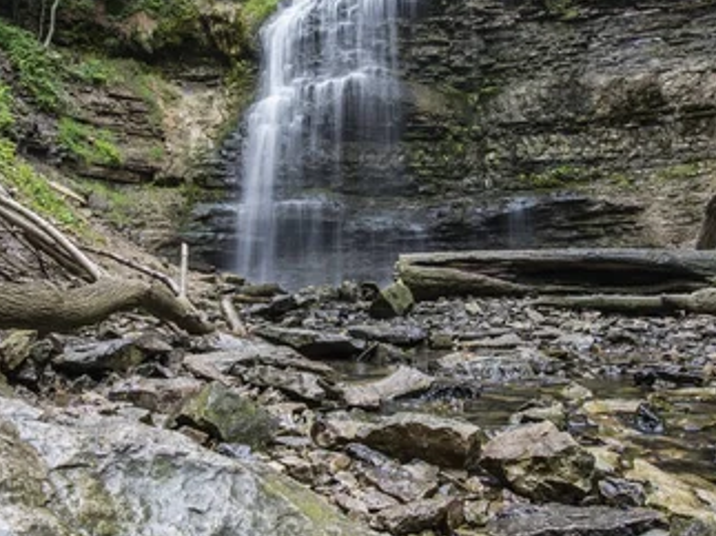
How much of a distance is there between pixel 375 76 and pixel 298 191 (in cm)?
360

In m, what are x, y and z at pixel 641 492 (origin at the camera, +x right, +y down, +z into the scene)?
(1.02, 0.81, 2.38)

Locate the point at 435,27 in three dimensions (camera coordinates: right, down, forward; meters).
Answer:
(1.99, -6.28, 16.17)

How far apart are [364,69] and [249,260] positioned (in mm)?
5753

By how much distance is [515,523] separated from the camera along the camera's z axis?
6.95ft

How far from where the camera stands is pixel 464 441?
257cm

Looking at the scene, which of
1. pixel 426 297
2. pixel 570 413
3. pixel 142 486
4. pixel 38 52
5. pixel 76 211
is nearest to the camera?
pixel 142 486

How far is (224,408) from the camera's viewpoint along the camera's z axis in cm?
270

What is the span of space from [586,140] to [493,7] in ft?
14.2

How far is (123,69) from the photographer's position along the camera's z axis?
1709 centimetres

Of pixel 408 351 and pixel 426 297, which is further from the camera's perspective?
pixel 426 297

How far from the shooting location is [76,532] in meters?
1.21

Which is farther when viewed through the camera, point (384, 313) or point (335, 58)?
point (335, 58)

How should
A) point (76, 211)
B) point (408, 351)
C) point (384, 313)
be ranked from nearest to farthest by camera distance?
1. point (408, 351)
2. point (384, 313)
3. point (76, 211)

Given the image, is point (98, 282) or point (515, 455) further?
point (98, 282)

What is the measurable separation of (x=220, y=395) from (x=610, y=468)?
1.63 m

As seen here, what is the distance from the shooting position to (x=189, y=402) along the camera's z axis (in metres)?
2.75

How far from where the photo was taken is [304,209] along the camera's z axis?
50.5 ft

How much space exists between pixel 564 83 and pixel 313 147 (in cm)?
623

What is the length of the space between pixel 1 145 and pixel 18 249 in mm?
5054

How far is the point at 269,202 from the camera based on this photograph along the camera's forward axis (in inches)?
615

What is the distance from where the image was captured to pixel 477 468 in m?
2.58

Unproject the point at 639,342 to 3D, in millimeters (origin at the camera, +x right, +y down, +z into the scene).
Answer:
(2500, 650, 5783)
